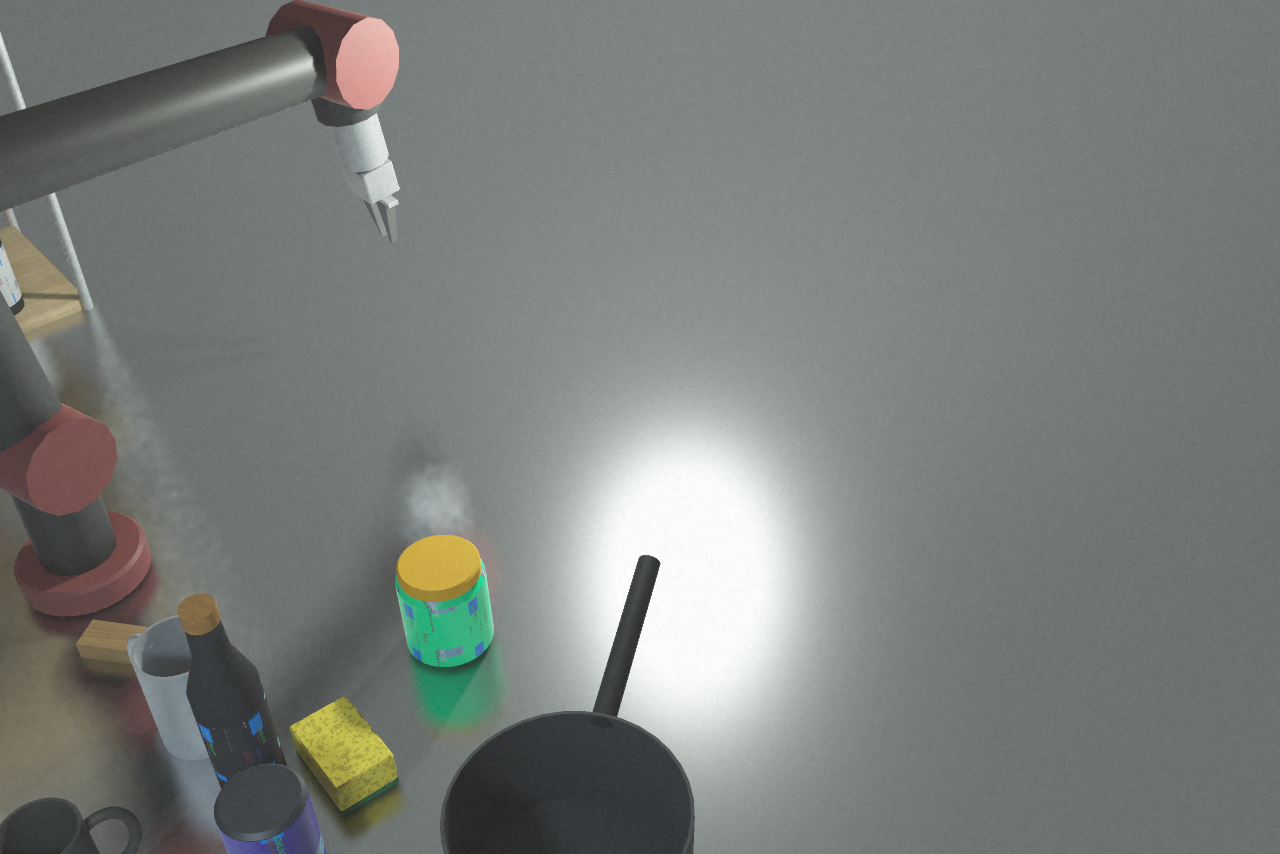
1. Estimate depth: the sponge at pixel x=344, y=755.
1.18 m
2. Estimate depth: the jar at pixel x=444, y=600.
1.25 m
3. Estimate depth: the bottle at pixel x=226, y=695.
1.09 m
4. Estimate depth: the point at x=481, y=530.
1.46 m
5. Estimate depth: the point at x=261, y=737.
1.14 m
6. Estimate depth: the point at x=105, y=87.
1.26 m
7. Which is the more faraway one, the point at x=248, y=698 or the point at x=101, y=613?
The point at x=101, y=613
